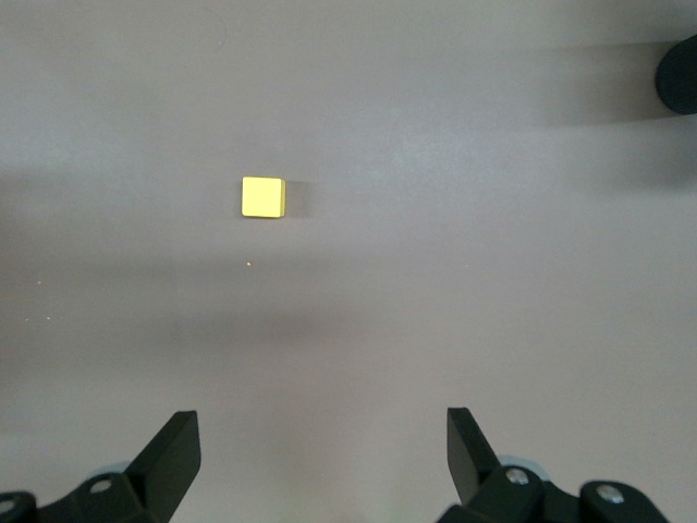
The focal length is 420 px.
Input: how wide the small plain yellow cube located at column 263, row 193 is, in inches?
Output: The breadth of the small plain yellow cube located at column 263, row 193 is about 2.1 inches.
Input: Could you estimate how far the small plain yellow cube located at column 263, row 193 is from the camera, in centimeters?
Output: The small plain yellow cube located at column 263, row 193 is at a depth of 54.1 centimeters.
